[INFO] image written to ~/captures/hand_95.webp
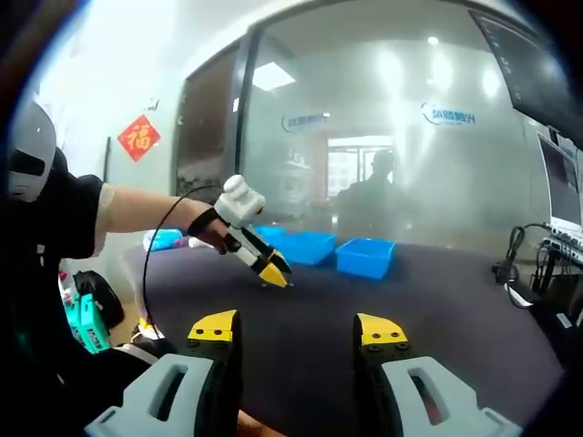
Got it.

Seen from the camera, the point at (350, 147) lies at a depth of 72.2 centimeters.
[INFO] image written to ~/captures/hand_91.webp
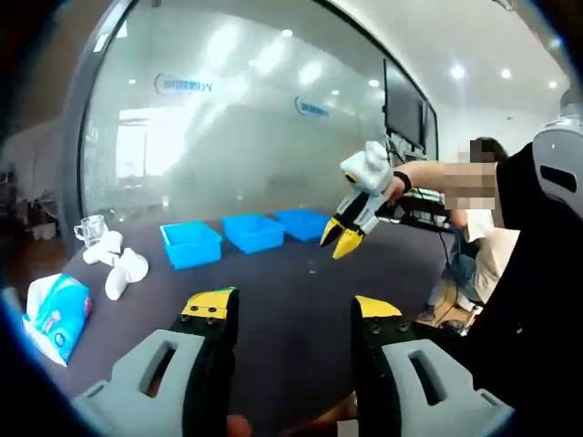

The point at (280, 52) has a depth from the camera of 71.8 centimeters.
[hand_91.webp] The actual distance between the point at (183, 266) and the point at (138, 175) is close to 43.5 centimeters.
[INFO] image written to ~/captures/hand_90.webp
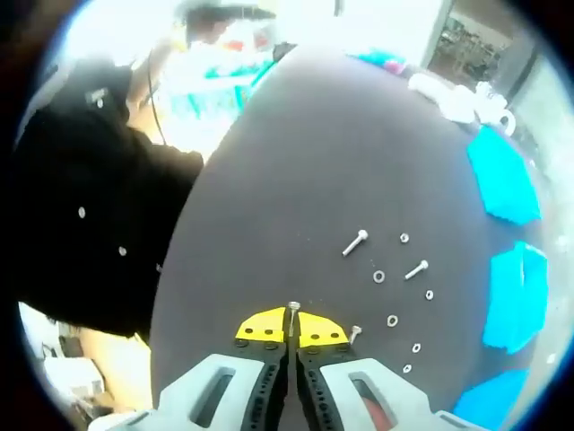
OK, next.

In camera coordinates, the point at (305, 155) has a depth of 17.5 centimeters.
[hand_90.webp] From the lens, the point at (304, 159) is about 17.4 centimeters away.
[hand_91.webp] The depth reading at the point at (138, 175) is 49.5 centimeters.
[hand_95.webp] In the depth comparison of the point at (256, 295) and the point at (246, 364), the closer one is the point at (246, 364).
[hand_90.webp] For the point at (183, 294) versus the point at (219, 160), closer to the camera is the point at (183, 294).
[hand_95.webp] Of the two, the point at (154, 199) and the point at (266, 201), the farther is the point at (266, 201).
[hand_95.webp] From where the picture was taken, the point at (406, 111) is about 57.9 centimeters away.
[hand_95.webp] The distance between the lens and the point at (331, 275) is 40.8 centimeters.
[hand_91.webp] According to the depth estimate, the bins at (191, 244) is 32.8 centimeters from the camera.
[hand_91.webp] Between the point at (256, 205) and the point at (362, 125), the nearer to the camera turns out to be the point at (256, 205).
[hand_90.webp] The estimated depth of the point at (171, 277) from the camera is 13.7 centimeters.
